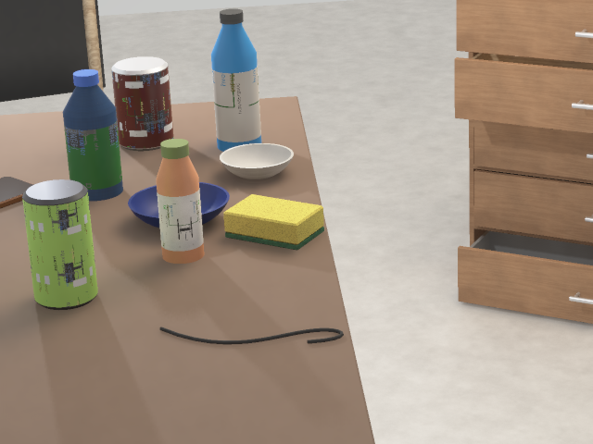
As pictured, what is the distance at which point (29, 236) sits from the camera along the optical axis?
5.254 feet

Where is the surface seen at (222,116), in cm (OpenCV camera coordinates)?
(-9.5, -13.7, 203.7)

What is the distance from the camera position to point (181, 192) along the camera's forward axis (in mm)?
1688

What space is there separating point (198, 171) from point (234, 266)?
31.3cm

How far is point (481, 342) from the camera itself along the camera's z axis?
11.299 feet

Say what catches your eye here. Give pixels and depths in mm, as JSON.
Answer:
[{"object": "sponge", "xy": [273, 221], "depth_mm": 1740}, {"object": "bottle", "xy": [93, 138], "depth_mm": 1880}]

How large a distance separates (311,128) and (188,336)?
3357 mm

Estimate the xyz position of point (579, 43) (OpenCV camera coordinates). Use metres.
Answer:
(0.587, -0.372, 3.264)

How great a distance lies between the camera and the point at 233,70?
2008mm

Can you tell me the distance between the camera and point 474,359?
11.062ft

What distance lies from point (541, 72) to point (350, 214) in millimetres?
995

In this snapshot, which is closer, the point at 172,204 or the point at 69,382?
the point at 69,382

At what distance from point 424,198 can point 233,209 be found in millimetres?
2528

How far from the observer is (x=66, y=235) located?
5.207ft

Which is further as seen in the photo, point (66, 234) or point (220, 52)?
point (220, 52)

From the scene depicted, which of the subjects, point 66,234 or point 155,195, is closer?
point 66,234

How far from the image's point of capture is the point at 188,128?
2.155 metres

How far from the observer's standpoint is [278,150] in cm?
199.5
